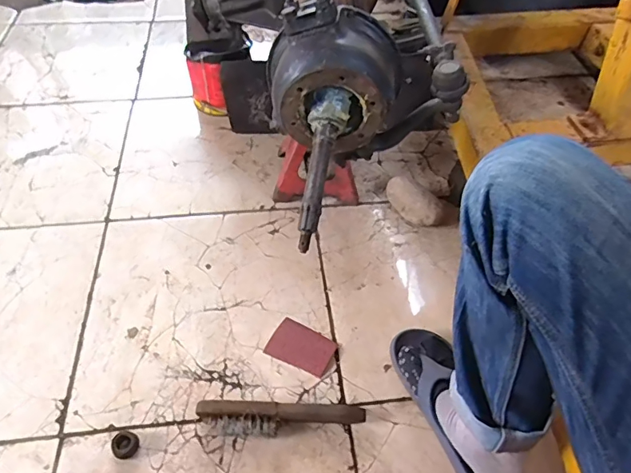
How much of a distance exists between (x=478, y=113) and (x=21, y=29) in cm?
126.4

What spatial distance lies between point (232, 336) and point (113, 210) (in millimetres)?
378

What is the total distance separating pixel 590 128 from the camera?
836mm

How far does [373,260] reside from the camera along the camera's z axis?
86.3 centimetres

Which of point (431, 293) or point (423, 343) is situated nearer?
point (423, 343)

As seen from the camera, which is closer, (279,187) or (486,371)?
(486,371)

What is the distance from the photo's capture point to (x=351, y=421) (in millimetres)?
663

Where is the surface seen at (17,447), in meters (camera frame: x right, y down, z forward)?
(-0.409, 0.289, 0.638)

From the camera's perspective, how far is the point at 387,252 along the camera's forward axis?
877 millimetres

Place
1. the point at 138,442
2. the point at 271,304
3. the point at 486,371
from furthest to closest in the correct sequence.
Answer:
the point at 271,304 > the point at 138,442 > the point at 486,371

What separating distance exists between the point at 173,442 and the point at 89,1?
1.364 meters

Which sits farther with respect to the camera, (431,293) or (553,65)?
(553,65)

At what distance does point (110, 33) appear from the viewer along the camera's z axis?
133.8cm

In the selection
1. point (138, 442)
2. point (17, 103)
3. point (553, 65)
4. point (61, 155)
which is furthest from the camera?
point (553, 65)

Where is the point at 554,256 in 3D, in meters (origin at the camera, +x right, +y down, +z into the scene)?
(0.182, 0.015, 0.352)

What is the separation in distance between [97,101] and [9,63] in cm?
28.3

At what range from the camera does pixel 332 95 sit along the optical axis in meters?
0.620

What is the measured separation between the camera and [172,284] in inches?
32.13

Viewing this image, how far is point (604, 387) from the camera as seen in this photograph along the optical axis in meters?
0.357

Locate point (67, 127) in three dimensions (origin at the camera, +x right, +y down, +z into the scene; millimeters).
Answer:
(-572, -251, 1071)

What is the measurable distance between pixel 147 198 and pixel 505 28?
0.905 m

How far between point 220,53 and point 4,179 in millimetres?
518

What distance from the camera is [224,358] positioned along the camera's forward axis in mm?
731
